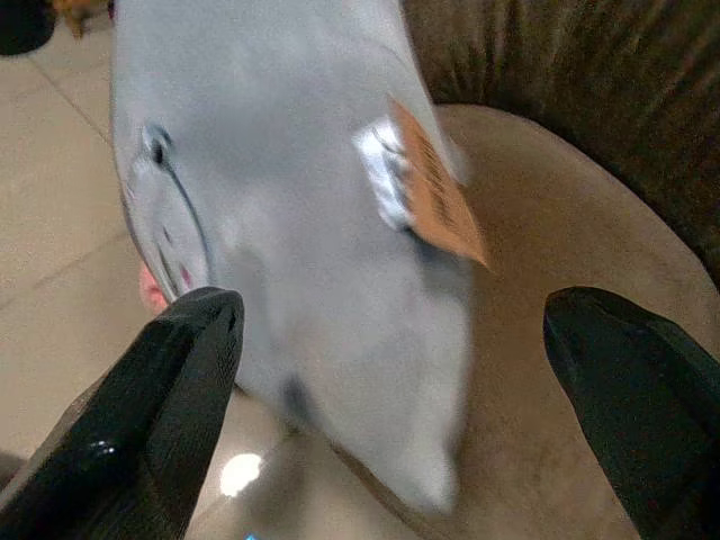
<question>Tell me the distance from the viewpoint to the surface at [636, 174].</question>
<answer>roughly 608 mm</answer>
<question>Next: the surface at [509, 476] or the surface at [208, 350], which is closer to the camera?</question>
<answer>the surface at [208, 350]</answer>
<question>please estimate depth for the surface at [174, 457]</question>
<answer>roughly 69 mm</answer>
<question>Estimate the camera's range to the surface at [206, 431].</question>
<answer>roughly 84 mm</answer>
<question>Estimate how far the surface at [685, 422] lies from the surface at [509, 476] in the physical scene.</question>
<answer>roughly 398 mm</answer>
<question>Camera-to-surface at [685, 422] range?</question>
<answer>roughly 64 mm</answer>
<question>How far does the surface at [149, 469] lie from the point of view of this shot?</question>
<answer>roughly 62 mm</answer>
